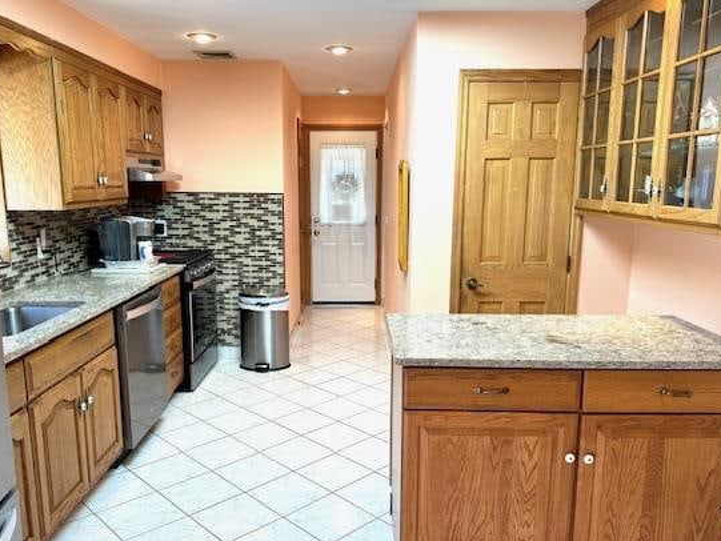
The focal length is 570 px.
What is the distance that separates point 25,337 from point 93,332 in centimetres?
50

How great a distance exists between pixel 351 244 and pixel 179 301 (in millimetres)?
3225

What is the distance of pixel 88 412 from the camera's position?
2.45m

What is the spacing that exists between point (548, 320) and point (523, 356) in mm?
538

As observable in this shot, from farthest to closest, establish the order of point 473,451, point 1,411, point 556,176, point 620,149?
point 556,176, point 620,149, point 473,451, point 1,411

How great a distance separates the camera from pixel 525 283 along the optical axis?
128 inches

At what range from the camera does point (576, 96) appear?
123 inches

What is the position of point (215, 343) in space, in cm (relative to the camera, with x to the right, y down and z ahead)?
(-115, 58, 451)

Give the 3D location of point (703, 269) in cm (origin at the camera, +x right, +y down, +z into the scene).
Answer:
(147, 0, 248)

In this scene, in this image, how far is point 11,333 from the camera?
251 cm

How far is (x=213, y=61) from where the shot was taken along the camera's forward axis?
4.34 metres

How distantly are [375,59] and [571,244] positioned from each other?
2112mm

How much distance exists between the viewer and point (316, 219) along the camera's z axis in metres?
6.65

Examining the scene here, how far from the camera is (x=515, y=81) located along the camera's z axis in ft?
10.2

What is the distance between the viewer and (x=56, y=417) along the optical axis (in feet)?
7.15

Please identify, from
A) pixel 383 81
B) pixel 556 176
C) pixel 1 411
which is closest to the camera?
pixel 1 411

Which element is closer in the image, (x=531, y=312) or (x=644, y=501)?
(x=644, y=501)

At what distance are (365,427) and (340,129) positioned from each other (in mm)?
4037

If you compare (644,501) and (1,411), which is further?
(644,501)

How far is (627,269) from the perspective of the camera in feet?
10.4

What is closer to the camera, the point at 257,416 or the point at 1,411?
the point at 1,411

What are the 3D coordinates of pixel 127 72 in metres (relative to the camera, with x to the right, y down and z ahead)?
(-1.52, -1.29, 3.74)

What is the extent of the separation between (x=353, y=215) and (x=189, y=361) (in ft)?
10.7
